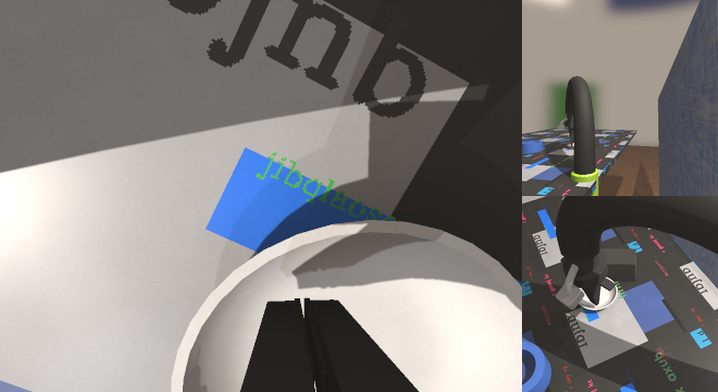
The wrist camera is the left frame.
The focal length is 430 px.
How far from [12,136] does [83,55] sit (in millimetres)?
29

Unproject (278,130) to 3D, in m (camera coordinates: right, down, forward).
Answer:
(0.005, -0.017, 0.116)

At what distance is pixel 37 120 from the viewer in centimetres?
11.4

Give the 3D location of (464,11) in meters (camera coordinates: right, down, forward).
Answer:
(0.052, -0.047, 0.108)

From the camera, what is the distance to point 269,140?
116mm

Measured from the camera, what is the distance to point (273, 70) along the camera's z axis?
111 mm

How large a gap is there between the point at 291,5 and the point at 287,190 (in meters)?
0.048

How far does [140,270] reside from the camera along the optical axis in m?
0.126

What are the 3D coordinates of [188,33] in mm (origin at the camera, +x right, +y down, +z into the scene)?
(-18, -41, 109)

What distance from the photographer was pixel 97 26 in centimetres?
10.8

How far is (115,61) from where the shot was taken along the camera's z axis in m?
0.110

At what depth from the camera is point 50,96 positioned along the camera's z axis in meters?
0.112

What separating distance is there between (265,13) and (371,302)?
8.4 centimetres

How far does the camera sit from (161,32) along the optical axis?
0.108 metres

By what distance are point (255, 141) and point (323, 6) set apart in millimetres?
38

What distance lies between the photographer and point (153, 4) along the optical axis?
107mm
